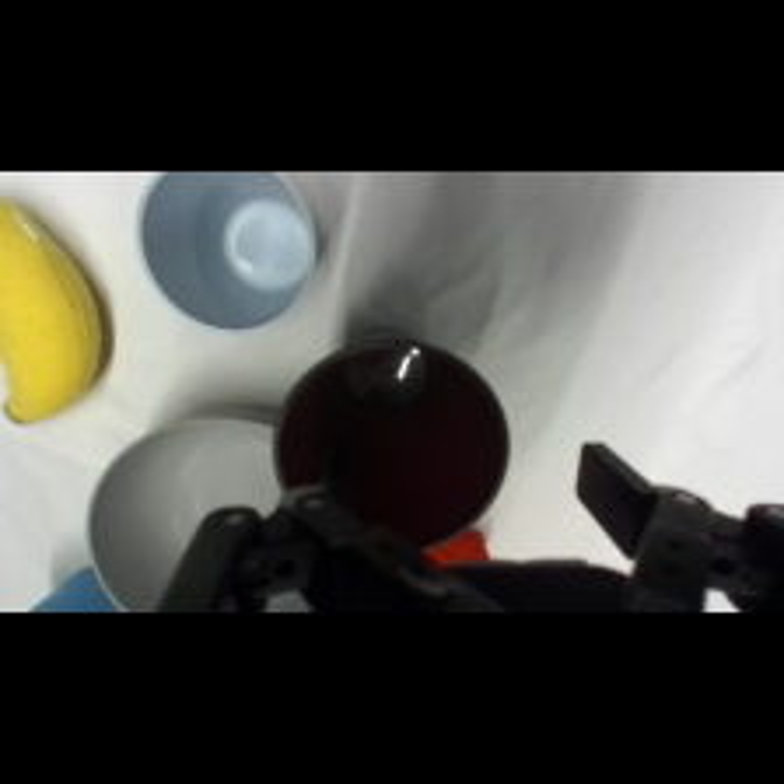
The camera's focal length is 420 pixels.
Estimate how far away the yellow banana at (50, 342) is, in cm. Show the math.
Real size ≈ 10.6 cm
Edge pixels: (50, 239), (50, 414)
Size in the image = 414 - 239 = 175 px
Distance = focal length × real size / size in the image = 420 × 10.6 / 175 = 25.4 cm
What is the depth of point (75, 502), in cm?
32.0
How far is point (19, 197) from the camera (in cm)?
25.1
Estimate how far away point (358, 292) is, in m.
0.27
